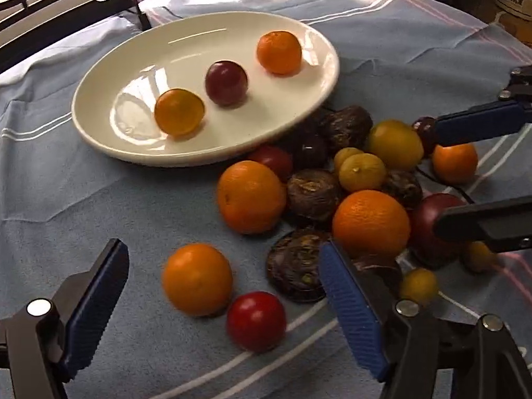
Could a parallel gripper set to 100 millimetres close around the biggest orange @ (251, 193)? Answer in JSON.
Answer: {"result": true}
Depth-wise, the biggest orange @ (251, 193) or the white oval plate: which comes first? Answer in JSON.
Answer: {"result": "biggest orange"}
